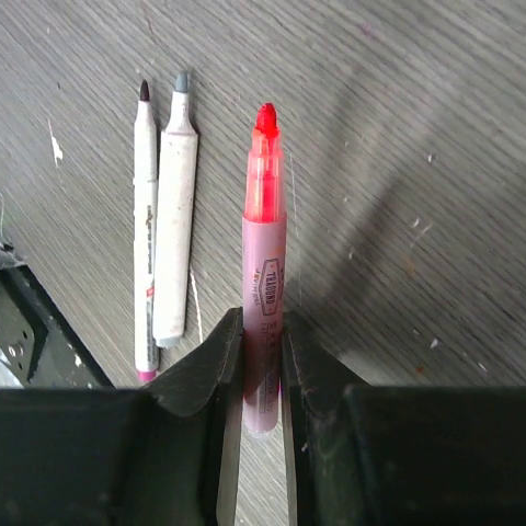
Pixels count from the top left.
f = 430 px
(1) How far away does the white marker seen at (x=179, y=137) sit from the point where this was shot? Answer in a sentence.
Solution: It's 5.8 inches away.
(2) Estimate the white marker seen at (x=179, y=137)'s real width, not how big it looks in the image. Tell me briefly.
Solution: Best guess: 0.5 inches.
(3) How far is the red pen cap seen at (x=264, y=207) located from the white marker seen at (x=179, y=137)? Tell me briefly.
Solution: Looks like 2.5 inches.
